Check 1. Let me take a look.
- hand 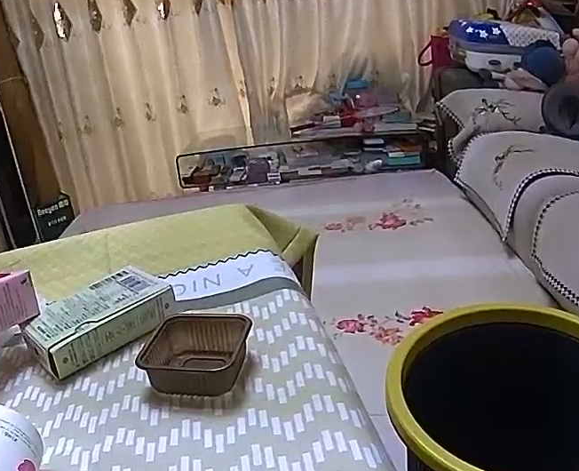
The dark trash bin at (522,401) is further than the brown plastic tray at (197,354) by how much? 5.3 inches
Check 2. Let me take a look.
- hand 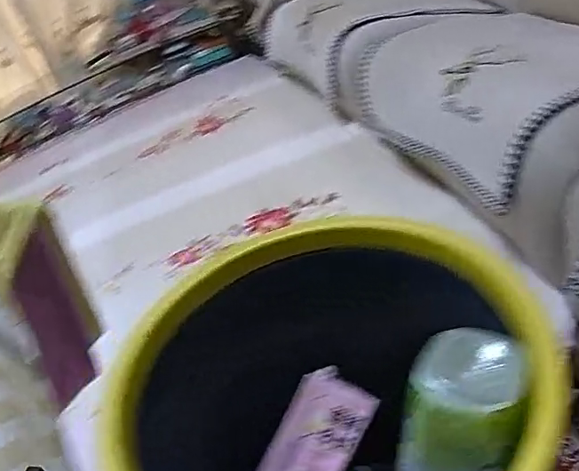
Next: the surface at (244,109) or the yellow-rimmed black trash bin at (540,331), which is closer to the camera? the yellow-rimmed black trash bin at (540,331)
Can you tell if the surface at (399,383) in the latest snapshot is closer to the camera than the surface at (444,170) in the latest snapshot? yes
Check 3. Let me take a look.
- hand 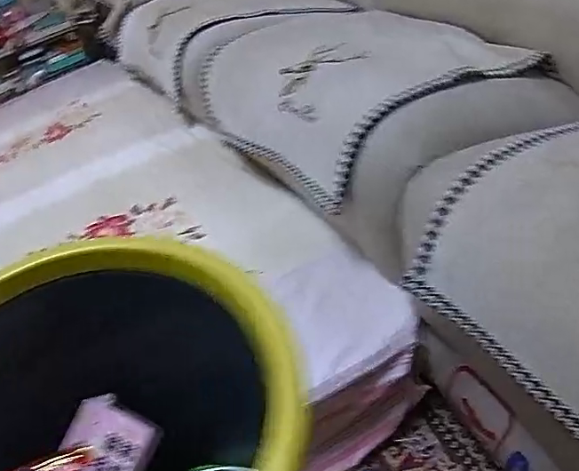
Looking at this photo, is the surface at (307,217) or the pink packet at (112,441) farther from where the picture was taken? the surface at (307,217)
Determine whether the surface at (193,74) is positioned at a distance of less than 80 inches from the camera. yes
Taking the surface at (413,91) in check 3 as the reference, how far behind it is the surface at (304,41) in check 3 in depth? 10.8 inches
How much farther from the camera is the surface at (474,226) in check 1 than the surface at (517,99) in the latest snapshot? 42.5 inches
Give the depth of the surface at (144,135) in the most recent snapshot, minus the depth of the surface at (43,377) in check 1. 46.9 inches
